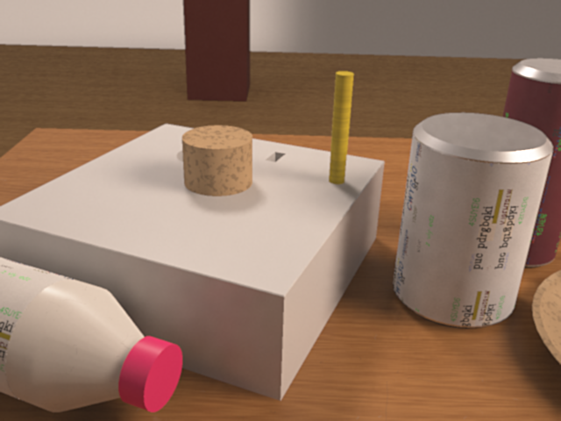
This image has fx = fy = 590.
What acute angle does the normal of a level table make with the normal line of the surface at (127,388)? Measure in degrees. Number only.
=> 80
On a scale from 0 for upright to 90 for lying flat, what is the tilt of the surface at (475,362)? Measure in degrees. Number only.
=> 90
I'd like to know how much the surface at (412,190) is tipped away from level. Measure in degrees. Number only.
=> 90
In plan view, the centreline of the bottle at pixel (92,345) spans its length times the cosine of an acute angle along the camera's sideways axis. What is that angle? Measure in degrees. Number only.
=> 23
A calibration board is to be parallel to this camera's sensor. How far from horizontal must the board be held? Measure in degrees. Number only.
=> 64
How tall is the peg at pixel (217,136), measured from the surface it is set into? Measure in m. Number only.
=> 0.03
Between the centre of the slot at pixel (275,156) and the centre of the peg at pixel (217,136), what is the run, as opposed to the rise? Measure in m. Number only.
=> 0.06
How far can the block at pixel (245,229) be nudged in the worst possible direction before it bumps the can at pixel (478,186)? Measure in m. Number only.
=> 0.03
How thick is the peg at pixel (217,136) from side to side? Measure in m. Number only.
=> 0.04
